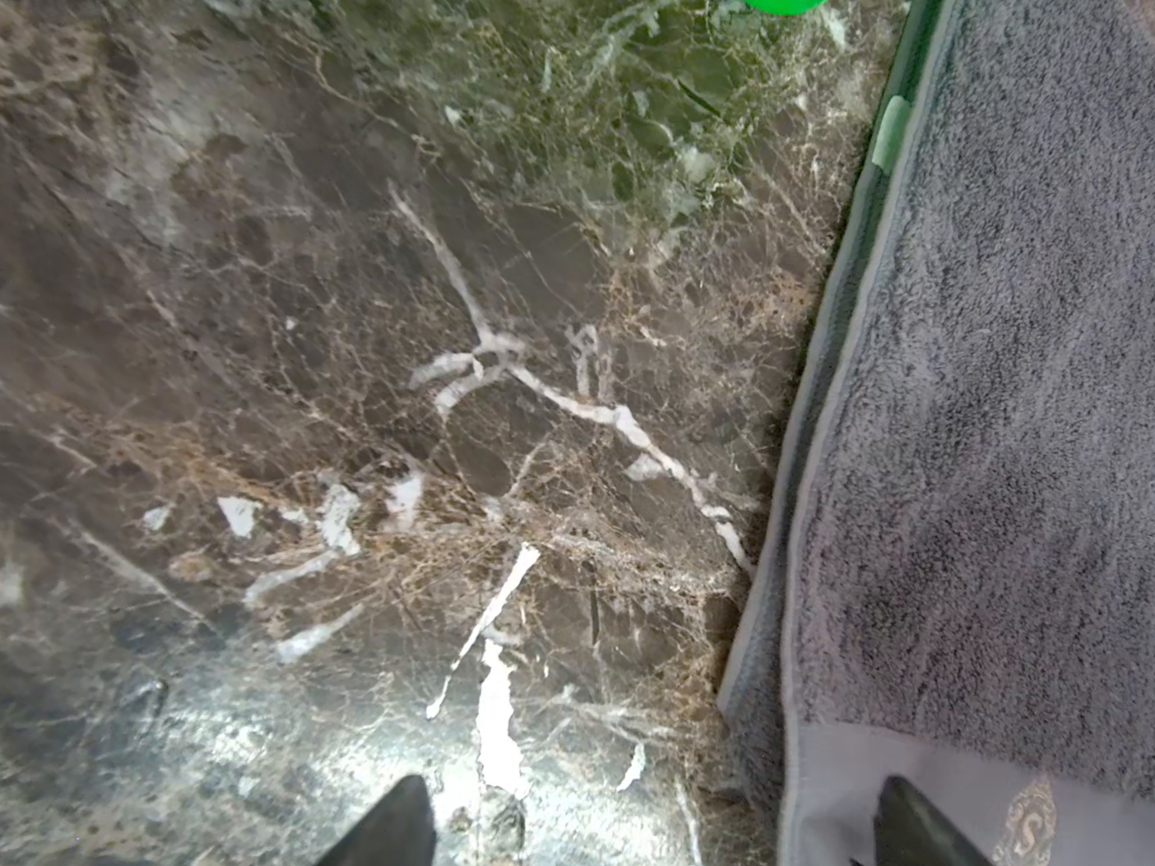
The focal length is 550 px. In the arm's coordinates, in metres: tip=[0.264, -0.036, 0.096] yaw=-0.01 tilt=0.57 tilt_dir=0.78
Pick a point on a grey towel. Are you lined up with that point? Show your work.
Grey towel: at (1083, 388)
Going straight down, the gripper lands at: (525, 646)
Gap right in the image ≈ 0.271 m
Gap up in the image ≈ 0.085 m
Image right, in the arm's axes = (cos(yaw), sin(yaw)) = (cos(-0.01), sin(-0.01)) = (1.000, -0.010)
Image up, in the arm's axes = (-sin(yaw), cos(yaw)) = (0.010, 1.000)
Move = gap right * image right + gap up * image up = 0.271 * (1.000, -0.010) + 0.085 * (0.010, 1.000) = (0.272, 0.082) m
Goal = tip + move = (0.264, -0.036) + (0.272, 0.082) = (0.536, 0.046) m
Distance to move = sqrt(0.272^2 + 0.082^2) = 0.284 m
Lined up (within 0.02 m)? 0.284 >= 0.02, so no
